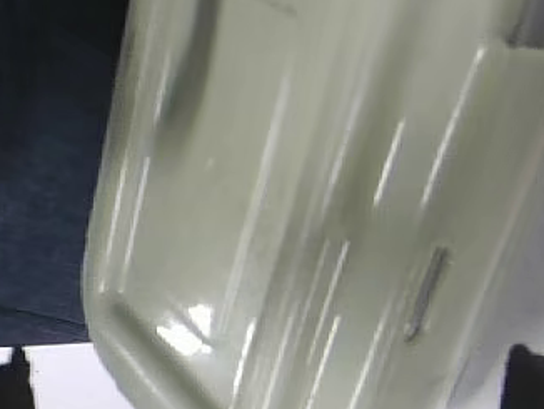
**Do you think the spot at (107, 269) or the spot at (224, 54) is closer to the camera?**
spot at (224, 54)

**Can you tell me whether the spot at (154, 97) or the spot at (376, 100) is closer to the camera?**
spot at (376, 100)

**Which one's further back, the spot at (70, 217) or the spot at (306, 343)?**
spot at (70, 217)

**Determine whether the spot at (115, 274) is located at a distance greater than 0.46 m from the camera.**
No.

